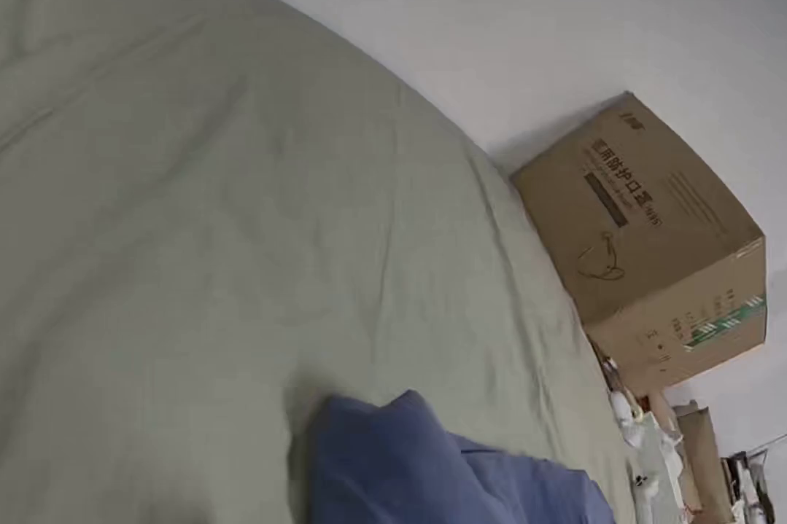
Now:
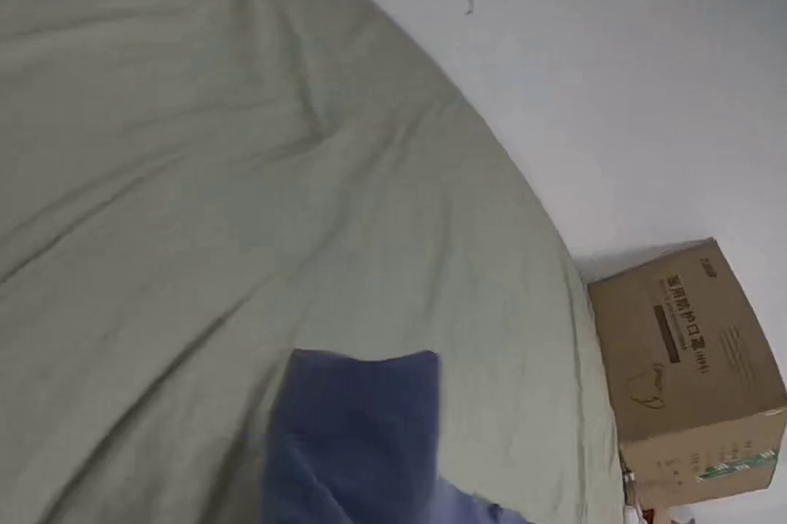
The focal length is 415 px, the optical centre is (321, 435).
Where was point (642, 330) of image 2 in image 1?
[578, 203]
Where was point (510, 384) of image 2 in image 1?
[390, 264]
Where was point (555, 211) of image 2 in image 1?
[446, 108]
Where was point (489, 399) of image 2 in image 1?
[348, 283]
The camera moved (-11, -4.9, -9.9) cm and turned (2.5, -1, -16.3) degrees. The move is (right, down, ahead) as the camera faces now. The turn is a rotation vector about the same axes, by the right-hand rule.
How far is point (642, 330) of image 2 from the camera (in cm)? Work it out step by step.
Same point in image 1: (578, 203)
Lens distortion: too large to triangulate
Estimated depth ≈ 92.4 cm
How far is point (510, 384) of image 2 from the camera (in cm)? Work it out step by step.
Same point in image 1: (390, 264)
Lens distortion: too large to triangulate
Estimated depth ≈ 42.3 cm
